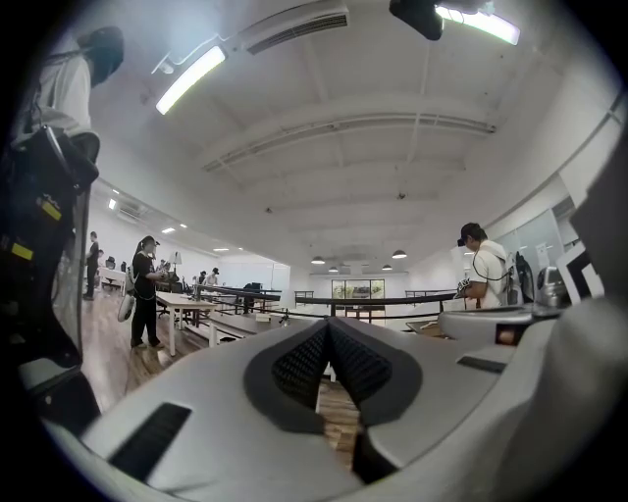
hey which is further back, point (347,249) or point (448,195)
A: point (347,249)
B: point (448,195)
A
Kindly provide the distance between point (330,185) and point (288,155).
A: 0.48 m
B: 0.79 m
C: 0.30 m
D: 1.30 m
D
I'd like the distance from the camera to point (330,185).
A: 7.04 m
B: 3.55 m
B
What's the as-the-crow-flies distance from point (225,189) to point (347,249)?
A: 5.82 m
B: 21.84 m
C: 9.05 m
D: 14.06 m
A
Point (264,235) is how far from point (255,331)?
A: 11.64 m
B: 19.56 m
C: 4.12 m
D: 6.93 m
C
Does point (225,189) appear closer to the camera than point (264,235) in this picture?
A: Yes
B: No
A
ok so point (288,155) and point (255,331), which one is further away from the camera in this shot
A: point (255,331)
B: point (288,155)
B
